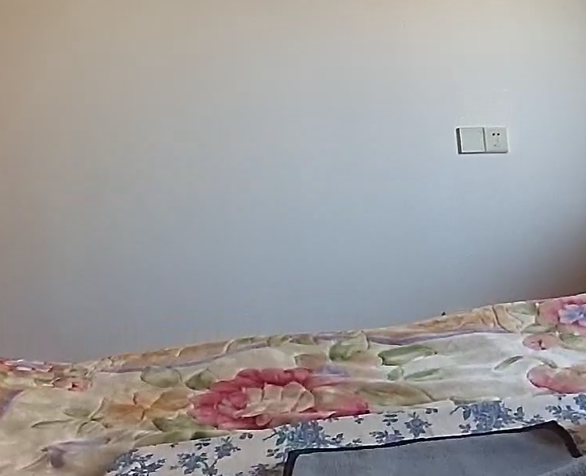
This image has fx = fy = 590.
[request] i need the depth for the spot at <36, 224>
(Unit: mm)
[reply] 1822 millimetres.
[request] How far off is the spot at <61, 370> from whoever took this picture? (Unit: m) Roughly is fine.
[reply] 1.04 metres.
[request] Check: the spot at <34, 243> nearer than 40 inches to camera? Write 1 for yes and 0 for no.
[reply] 0
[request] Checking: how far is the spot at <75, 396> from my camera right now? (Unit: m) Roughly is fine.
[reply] 0.90 metres.
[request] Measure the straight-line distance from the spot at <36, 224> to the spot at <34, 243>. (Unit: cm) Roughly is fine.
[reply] 6 centimetres.
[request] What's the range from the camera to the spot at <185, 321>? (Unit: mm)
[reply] 1859 millimetres.
